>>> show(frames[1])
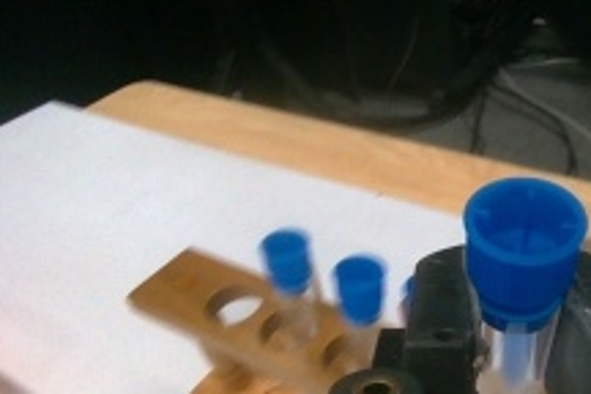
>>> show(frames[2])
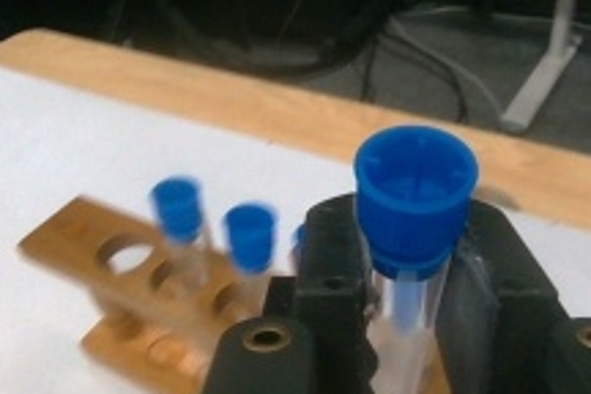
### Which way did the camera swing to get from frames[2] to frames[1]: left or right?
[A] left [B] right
[A]

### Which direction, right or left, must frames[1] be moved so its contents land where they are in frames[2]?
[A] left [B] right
[A]

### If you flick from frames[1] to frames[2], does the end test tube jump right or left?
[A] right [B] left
[B]

